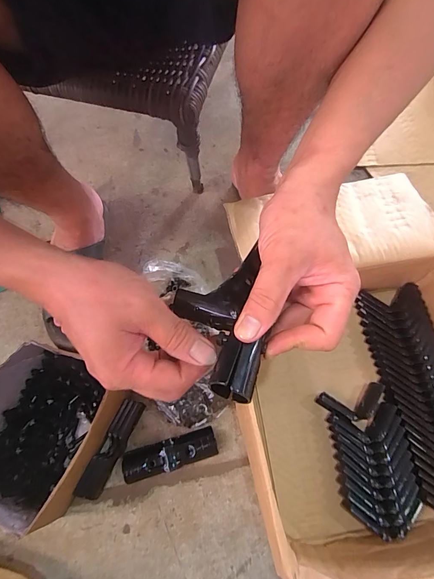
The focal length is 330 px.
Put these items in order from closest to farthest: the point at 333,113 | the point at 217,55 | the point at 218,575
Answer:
the point at 333,113, the point at 218,575, the point at 217,55

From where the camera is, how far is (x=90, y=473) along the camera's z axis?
0.441 m

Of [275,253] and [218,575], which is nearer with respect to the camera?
[275,253]

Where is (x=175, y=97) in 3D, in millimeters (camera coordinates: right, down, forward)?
(-54, -249, 434)

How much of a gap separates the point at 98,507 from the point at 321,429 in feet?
1.072

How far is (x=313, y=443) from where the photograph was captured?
462 millimetres

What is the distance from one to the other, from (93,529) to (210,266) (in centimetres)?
41.2

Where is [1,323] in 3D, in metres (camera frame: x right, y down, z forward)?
(-0.355, 0.056, 0.545)

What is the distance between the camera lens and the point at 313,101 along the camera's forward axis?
33.6cm

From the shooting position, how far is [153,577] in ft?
1.396

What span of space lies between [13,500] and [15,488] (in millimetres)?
13

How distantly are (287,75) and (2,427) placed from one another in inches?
22.19

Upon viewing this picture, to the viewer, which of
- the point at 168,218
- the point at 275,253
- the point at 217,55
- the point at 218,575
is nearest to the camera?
the point at 275,253

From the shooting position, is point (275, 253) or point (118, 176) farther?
point (118, 176)

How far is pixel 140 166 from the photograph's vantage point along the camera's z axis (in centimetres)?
65.2

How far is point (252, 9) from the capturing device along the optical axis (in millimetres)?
263

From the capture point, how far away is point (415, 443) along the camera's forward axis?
425 mm

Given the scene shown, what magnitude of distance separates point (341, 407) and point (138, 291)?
354 millimetres

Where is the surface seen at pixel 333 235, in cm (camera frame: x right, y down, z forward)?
(8.4, -3.9, 24.1)

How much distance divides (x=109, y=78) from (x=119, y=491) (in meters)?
0.563

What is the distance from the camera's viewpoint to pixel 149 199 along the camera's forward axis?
0.622 m

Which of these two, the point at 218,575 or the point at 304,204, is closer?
the point at 304,204

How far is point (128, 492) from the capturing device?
0.458 m
